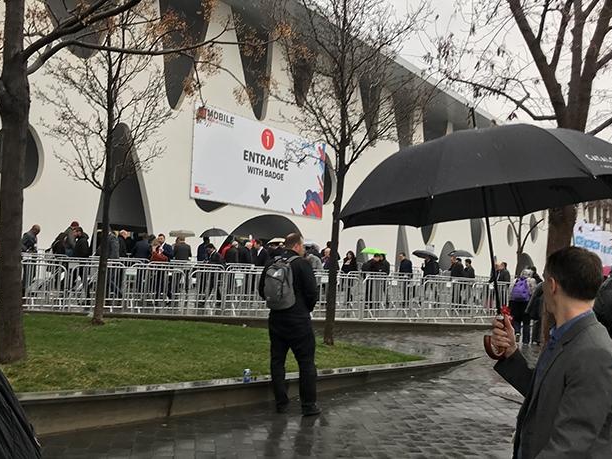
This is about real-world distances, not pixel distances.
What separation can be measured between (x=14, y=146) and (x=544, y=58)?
6.26 m

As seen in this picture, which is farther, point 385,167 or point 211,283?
point 211,283

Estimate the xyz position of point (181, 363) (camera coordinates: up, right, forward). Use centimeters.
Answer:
(-170, -158, 884)

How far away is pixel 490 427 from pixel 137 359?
14.0 ft

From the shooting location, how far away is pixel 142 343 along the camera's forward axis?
9.93 meters

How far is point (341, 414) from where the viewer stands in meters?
7.94

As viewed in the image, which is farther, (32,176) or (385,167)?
(32,176)

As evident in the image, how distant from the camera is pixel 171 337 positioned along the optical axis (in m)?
10.7

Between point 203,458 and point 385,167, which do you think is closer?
point 385,167

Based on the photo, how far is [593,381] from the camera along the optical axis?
2.64m

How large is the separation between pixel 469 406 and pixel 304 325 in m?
2.67

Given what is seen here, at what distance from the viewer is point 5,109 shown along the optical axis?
24.8ft

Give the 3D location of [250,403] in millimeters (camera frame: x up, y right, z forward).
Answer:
(-2020, -645, 8092)

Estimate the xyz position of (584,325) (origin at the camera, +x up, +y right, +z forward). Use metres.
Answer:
(-0.38, 1.11, 2.82)

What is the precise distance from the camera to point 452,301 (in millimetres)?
19441

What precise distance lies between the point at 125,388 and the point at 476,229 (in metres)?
48.4

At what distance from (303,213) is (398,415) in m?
23.5

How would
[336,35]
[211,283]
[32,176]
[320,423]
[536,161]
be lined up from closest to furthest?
[536,161]
[320,423]
[336,35]
[211,283]
[32,176]

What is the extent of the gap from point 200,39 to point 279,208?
901 centimetres

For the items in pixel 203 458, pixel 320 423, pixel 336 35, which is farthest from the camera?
pixel 336 35

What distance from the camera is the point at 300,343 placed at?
765cm

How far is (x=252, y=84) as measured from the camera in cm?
2798

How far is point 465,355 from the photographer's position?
1345 centimetres
